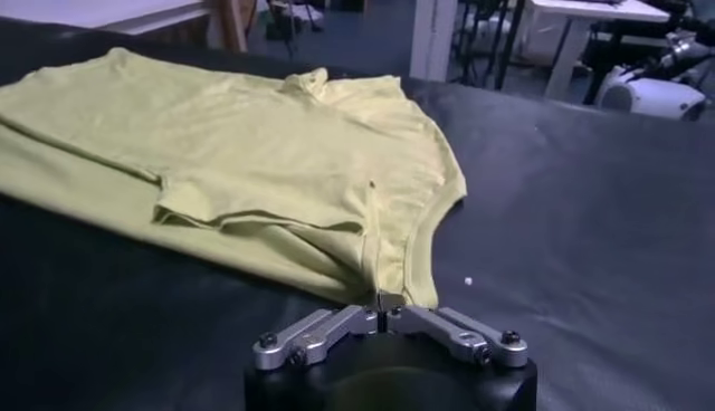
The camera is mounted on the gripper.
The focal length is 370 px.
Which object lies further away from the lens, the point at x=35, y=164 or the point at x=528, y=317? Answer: The point at x=35, y=164, by depth.
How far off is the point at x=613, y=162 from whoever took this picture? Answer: About 398 millimeters from the camera.
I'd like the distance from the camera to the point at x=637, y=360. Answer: Estimated at 218 millimeters.
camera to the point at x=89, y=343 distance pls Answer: 216 millimeters or so.
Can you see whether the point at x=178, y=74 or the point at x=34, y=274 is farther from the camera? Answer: It would be the point at x=178, y=74.
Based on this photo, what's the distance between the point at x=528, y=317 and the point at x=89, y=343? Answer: Around 272 millimeters, point to point.
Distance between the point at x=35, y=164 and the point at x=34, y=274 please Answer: Best guess: 152 millimeters.
